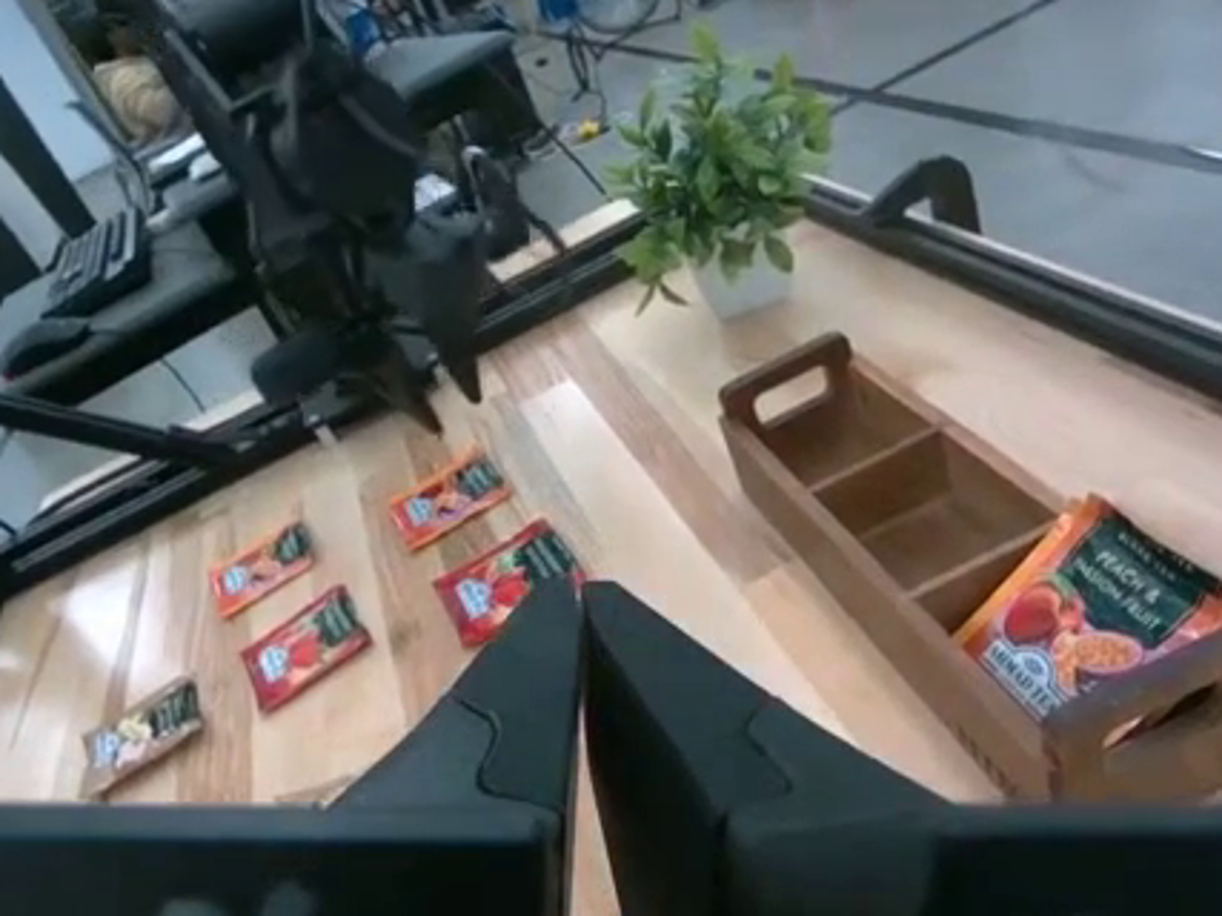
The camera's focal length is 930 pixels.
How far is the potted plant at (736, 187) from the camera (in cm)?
60.4
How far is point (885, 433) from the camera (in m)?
0.46
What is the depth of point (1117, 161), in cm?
219.8
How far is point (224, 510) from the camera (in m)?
0.73
